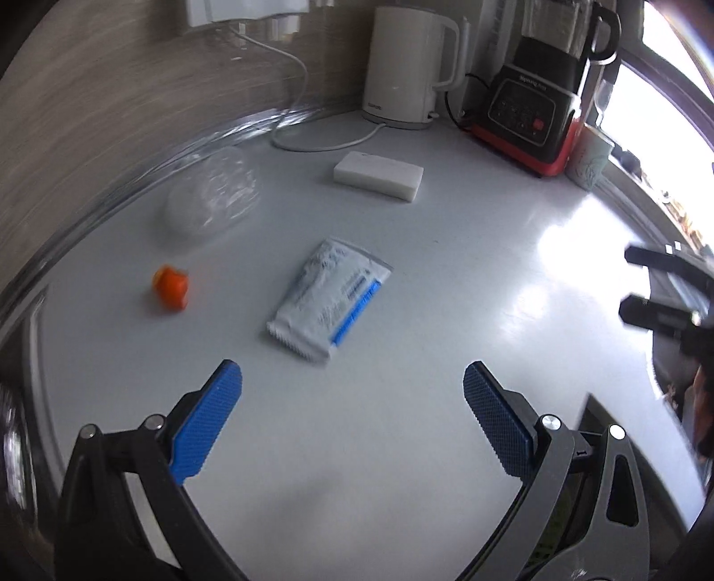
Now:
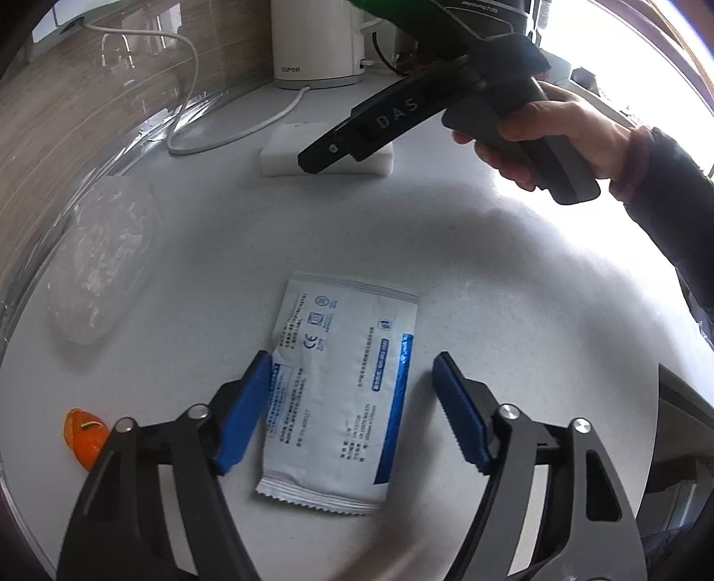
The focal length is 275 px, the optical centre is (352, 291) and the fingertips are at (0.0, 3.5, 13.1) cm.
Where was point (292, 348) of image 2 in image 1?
[315, 266]
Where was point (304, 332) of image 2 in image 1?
[324, 260]
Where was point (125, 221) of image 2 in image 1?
[242, 179]
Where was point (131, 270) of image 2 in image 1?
[240, 206]
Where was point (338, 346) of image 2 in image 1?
[339, 272]
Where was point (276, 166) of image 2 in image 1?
[343, 178]
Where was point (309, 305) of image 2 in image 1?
[332, 250]
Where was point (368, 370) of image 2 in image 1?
[349, 287]
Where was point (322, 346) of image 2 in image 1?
[331, 269]
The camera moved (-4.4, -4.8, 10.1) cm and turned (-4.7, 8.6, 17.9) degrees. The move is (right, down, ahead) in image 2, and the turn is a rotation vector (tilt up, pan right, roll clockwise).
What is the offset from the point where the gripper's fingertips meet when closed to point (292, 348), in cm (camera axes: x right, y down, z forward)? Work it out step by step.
Same point in image 1: (315, 266)
Lens distortion: small
With the camera's turn undone = (315, 266) rotated by (4.7, -8.6, -17.9) degrees = (262, 262)
Shift in y = 262 - 348 = -86 px
Pixels from centre = 262 - 291 = -29 px
Depth = (focal length * move down - pixels from centre * move ahead) / shift = (275 * (-4.8) - (-29) * 10.1) / (-86) = (-1320 - (-292.9)) / (-86) = -1027.1 / (-86) = 11.9 cm
Right of the camera = (x - centre x) * depth / focal length = (292 - 352) * 11.9 / 275 = -2.6 cm
Down from the camera = (y - centre y) * depth / focal length = (348 - 291) * 11.9 / 275 = 2.5 cm
Offset = (right, down, depth) - fingertips = (-2.6, 2.5, 11.9) - (0.0, 3.5, 13.1) = (-2.6, -1.0, -1.2) cm
Would closing now pinch that exact spot? maybe
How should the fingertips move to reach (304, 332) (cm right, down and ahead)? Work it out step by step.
Same point in image 1: (324, 260)
Lens distortion: small
With the camera's turn undone = (324, 260) rotated by (4.7, -8.6, -17.9) degrees = (269, 253)
Shift in y = 253 - 332 = -79 px
Pixels from centre = 253 - 291 = -38 px
Depth = (focal length * move down - pixels from centre * move ahead) / shift = (275 * (-4.8) - (-38) * 10.1) / (-79) = (-1320 - (-383.8)) / (-79) = -936.2 / (-79) = 11.9 cm
Right of the camera = (x - centre x) * depth / focal length = (304 - 352) * 11.9 / 275 = -2.1 cm
Down from the camera = (y - centre y) * depth / focal length = (332 - 291) * 11.9 / 275 = 1.8 cm
Offset = (right, down, depth) - fingertips = (-2.1, 1.8, 11.9) - (0.0, 3.5, 13.1) = (-2.1, -1.7, -1.2) cm
Would closing now pinch that exact spot? no
